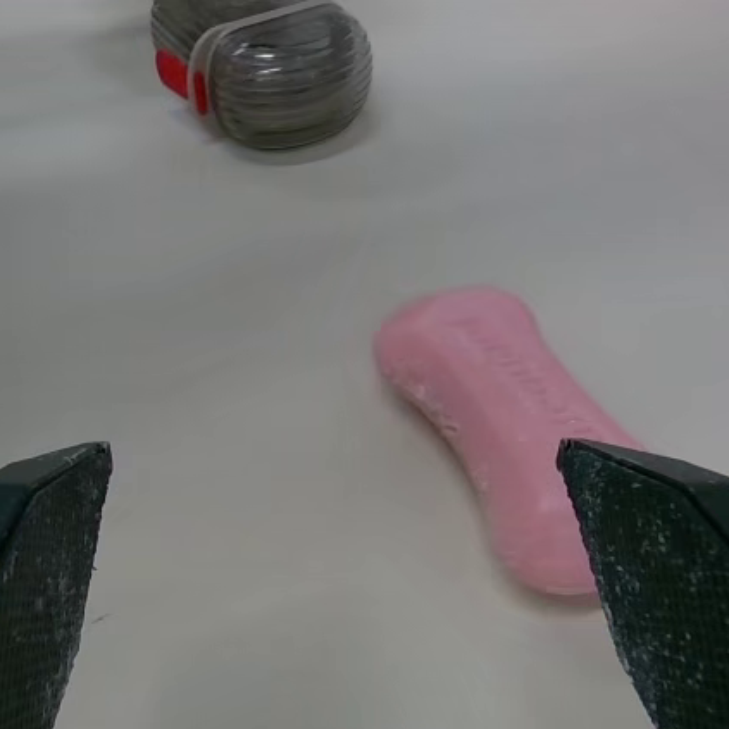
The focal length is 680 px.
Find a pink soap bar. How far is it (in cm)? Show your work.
Pixel: (467, 354)
Opposite edges: (466, 470), (587, 393)
Size in the image = √((587 − 466)² + (470 − 393)²) = 143 px
Actual size ≈ 3.6 cm
Depth = focal length × actual size ÷ size in the image = 680 × 3.6 ÷ 143 = 17.1 cm
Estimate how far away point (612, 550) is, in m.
0.09
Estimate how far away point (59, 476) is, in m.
0.08
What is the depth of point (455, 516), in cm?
16.0
